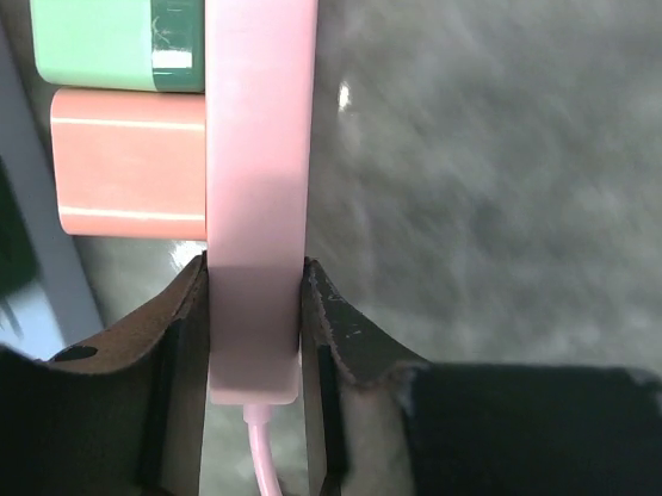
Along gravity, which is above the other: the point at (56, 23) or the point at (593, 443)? point at (593, 443)
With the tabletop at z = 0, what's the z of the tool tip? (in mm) 27
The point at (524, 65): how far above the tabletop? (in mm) 0
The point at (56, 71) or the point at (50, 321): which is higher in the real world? point at (56, 71)
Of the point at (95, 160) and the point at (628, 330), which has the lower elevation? point at (628, 330)
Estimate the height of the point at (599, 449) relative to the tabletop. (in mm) 133
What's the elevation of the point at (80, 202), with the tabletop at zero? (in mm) 50
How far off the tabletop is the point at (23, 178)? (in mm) 18
